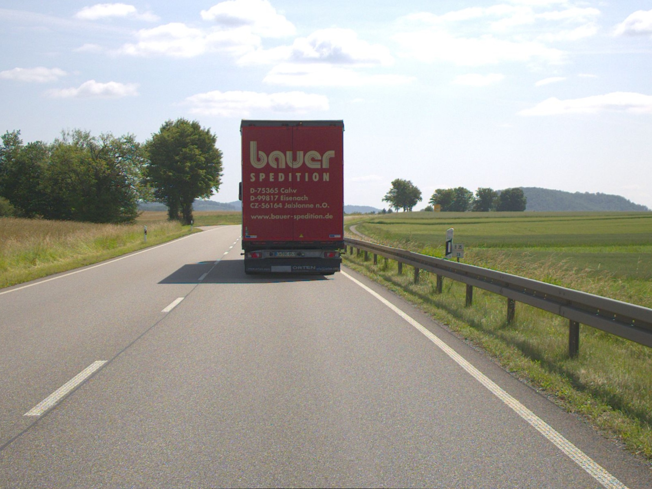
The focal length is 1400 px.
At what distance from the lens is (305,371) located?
14127mm

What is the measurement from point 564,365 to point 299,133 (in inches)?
798

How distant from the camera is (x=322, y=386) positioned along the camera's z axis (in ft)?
42.3

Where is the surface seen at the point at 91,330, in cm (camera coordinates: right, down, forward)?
(-315, 115, 1875)

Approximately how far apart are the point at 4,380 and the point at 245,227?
68.3ft

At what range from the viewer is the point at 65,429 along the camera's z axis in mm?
10078

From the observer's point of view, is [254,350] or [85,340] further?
[85,340]

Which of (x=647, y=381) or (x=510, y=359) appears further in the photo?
(x=510, y=359)

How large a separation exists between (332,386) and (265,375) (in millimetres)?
1055

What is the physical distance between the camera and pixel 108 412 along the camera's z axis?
36.1 feet

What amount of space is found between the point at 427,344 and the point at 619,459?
8.15 m

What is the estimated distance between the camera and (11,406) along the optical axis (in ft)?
37.0

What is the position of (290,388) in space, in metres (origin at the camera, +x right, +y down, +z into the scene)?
(-0.32, 1.29, 12.60)

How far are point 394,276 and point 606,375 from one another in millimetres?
21708

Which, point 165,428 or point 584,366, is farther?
point 584,366

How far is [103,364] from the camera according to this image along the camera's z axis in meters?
14.5

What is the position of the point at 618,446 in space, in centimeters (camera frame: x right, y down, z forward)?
(200, 138, 959)

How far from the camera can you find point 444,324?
798 inches

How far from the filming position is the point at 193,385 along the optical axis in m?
12.8

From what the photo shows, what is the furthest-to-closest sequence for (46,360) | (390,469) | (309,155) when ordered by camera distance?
(309,155) → (46,360) → (390,469)

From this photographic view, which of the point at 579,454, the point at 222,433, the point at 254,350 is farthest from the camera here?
the point at 254,350

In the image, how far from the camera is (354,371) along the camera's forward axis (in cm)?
1410

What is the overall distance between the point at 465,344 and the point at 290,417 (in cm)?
667
